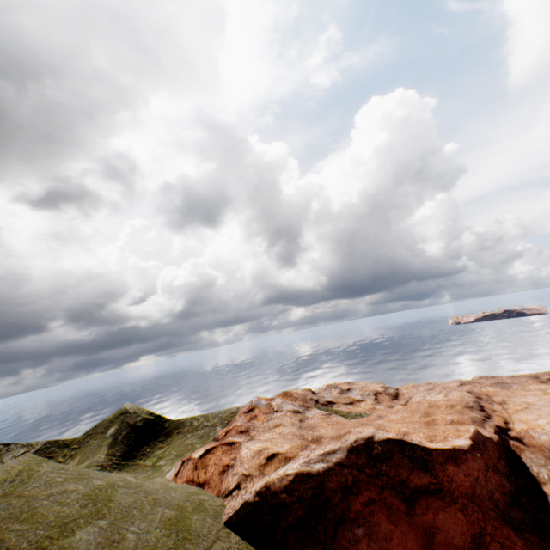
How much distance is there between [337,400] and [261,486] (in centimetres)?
2554

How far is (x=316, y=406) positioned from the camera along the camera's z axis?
3306 centimetres

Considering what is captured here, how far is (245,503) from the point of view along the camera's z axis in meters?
13.7

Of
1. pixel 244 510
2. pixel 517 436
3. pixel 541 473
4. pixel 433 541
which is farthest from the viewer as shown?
pixel 517 436

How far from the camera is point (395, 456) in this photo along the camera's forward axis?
53.7 ft

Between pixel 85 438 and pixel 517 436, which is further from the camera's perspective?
pixel 85 438

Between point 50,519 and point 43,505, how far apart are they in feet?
2.54

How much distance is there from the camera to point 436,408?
101 feet

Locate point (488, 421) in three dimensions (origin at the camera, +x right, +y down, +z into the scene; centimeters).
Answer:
(2153, 1477, 2772)

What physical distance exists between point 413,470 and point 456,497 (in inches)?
105

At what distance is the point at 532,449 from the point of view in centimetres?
2511

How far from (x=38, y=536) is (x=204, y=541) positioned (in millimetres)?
5957

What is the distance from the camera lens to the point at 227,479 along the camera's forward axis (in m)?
16.2

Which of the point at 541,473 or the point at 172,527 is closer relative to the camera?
the point at 172,527

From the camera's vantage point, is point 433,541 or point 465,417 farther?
point 465,417

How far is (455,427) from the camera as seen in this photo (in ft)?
76.7

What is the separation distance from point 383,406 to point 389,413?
15.9 ft

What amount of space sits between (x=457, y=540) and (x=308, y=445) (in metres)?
8.93

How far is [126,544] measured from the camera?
989 centimetres

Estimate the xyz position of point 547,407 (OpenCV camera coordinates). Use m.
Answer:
(31.11, 15.14, 31.36)

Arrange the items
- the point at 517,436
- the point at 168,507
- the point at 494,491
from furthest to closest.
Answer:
1. the point at 517,436
2. the point at 494,491
3. the point at 168,507

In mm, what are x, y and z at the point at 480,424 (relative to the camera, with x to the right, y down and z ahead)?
(19611, 14289, 26203)

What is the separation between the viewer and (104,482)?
1276 centimetres
